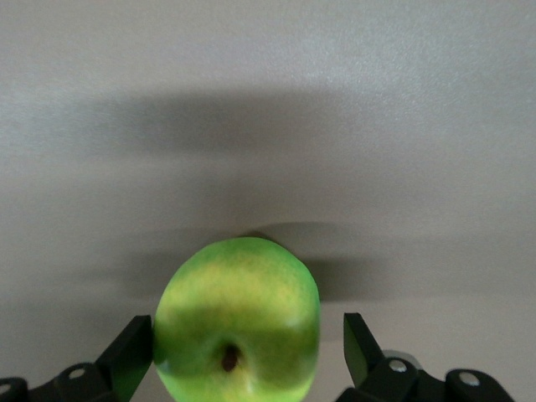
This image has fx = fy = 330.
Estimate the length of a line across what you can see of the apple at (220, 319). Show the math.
Real span ≈ 7.1 cm
Endpoints: (155, 319), (318, 319)
Apparent span = 318 - 155 = 163 px
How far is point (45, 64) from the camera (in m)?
0.161
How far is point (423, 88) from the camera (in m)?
0.152
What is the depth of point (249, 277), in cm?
13.5
